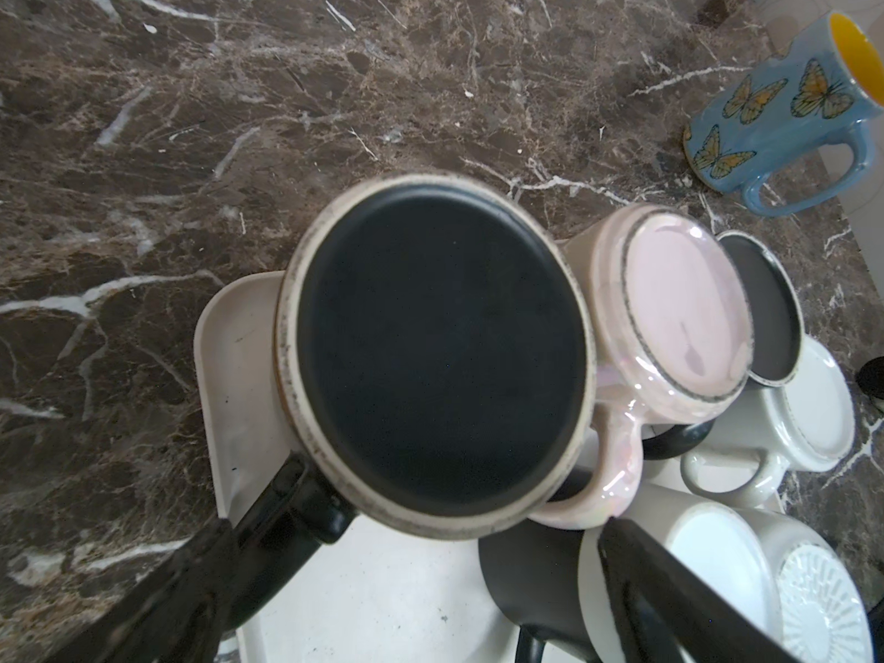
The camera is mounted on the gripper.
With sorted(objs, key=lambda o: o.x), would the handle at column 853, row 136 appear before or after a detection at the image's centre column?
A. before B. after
B
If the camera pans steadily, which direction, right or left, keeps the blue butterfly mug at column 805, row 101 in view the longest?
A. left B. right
B
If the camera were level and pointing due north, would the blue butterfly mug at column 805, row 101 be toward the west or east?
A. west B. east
B
